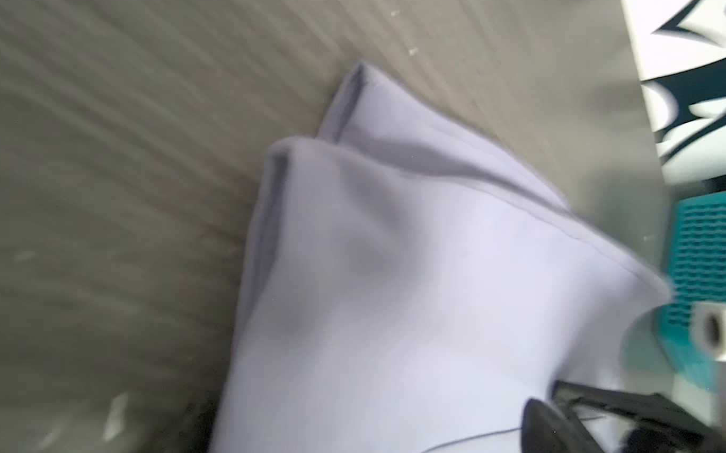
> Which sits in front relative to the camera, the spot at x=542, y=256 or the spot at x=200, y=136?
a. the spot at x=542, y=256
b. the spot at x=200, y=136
b. the spot at x=200, y=136
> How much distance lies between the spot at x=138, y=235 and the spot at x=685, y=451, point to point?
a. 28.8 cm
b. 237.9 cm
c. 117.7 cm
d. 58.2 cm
a. 28.8 cm
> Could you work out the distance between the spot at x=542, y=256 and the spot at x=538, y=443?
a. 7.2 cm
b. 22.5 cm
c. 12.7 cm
c. 12.7 cm
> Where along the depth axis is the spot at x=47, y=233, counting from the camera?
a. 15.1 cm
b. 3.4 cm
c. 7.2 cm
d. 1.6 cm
c. 7.2 cm
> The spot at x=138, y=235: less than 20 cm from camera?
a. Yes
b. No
a. Yes
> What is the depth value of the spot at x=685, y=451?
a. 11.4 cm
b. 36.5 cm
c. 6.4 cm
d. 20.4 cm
d. 20.4 cm
